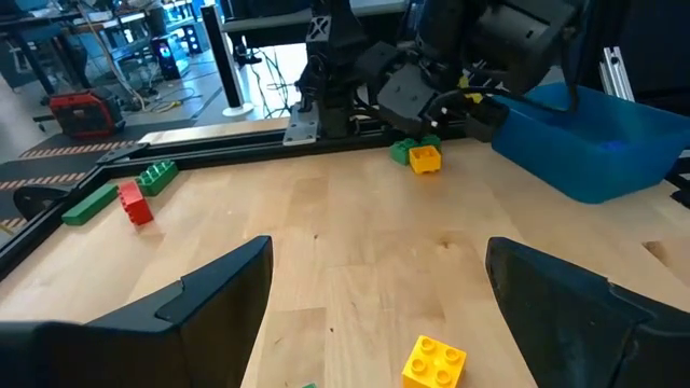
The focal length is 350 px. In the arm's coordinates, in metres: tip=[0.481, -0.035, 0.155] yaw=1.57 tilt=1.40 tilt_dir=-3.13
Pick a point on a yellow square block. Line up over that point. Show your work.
Yellow square block: pixel (432, 371)
Spot straight below the gripper: below the image
Gap right in the image ≈ 0.027 m
Gap up in the image ≈ 0.048 m
Image right, in the arm's axes = (cos(yaw), sin(yaw)) = (cos(1.57), sin(1.57)) = (0.001, 1.000)
Image up, in the arm's axes = (-sin(yaw), cos(yaw)) = (-1.000, 0.001)
Move = gap right × image right + gap up × image up = 0.027 × (0.001, 1.000) + 0.048 × (-1.000, 0.001) = (-0.048, 0.027) m
Target = tip + move = (0.481, -0.035) + (-0.048, 0.027) = (0.433, -0.008) m
Distance to move = √((-0.048)² + 0.027²) = 0.055 m
Lined up before the move (within 0.02 m)? 0.055 ≥ 0.02, so no
